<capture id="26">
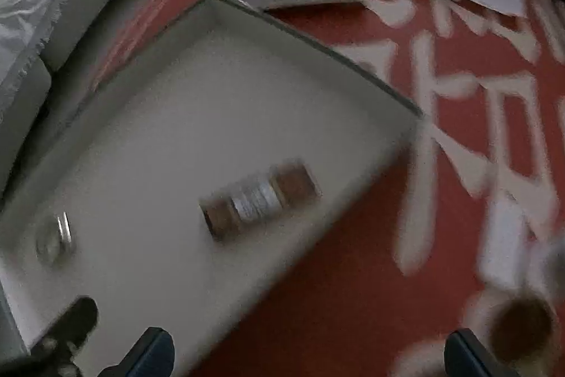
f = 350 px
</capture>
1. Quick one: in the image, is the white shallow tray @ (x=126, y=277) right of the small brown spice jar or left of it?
Left
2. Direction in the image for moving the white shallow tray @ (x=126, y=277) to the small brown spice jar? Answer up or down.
Up
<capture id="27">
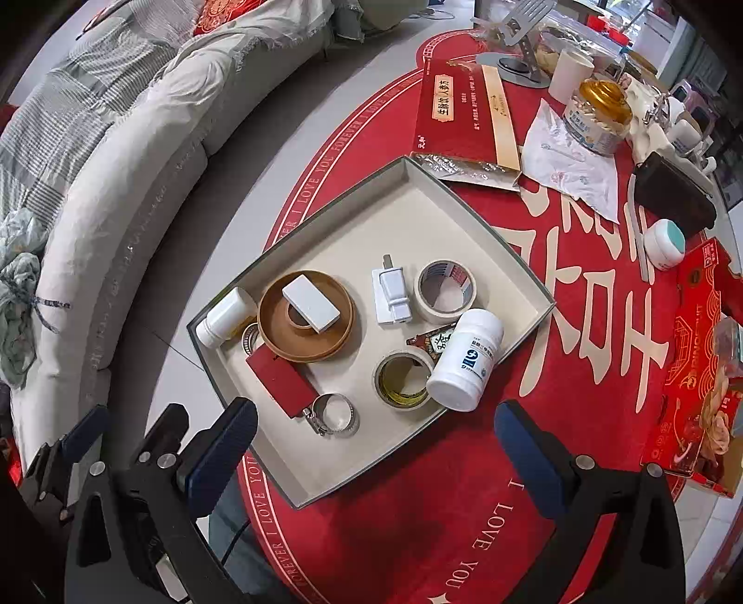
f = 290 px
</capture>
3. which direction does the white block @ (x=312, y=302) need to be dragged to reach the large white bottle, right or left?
Right
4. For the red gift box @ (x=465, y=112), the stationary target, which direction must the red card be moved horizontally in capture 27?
Right
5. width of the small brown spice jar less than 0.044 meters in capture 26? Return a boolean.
True
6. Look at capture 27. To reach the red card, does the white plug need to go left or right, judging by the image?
Left
